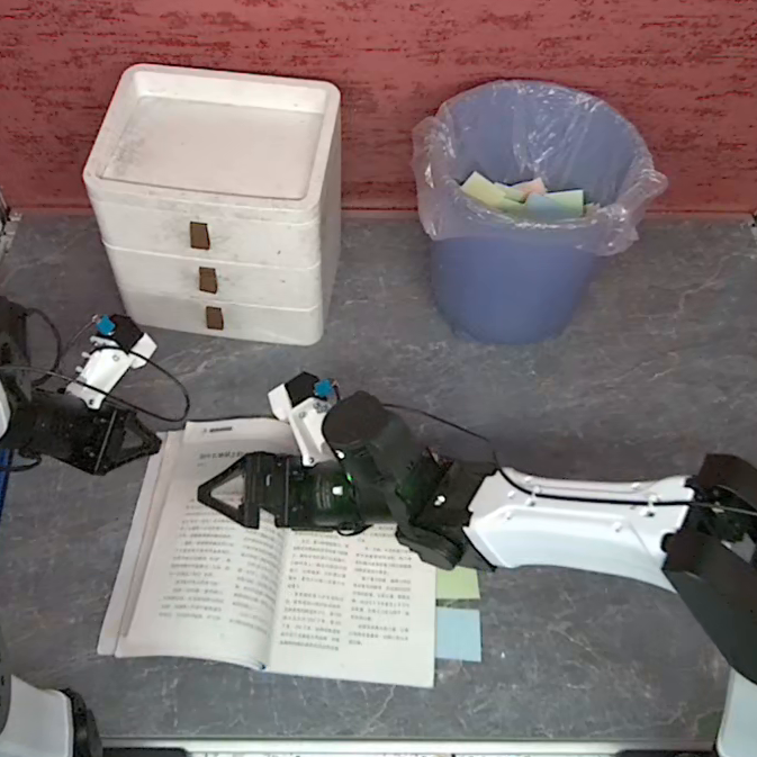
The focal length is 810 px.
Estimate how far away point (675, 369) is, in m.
1.065
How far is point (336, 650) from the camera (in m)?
0.829
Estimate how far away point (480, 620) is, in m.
0.861
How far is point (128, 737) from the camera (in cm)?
78.8
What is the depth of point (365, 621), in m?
0.854
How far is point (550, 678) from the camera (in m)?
0.824
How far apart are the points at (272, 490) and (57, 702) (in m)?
0.236
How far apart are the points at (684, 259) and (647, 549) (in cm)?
76.8
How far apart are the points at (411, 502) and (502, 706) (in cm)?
28.8
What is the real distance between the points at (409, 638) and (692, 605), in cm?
41.0
